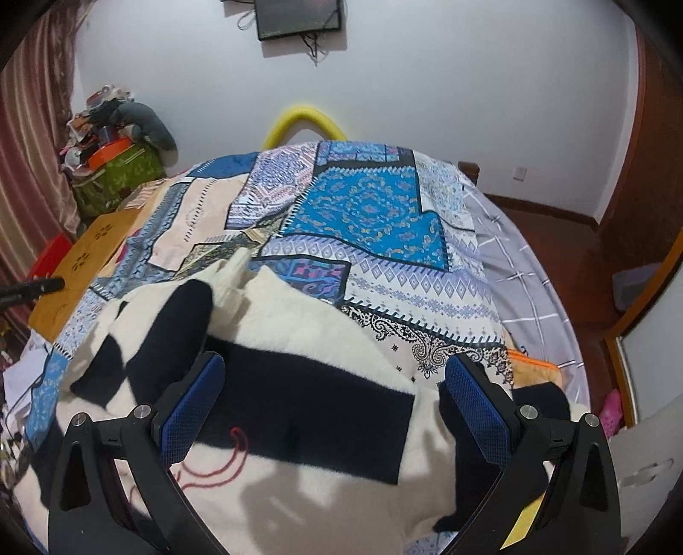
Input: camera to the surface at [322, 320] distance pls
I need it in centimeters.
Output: approximately 24.3 centimeters
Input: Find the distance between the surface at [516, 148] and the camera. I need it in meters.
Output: approximately 1.098 meters
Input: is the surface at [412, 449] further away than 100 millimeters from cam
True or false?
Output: true
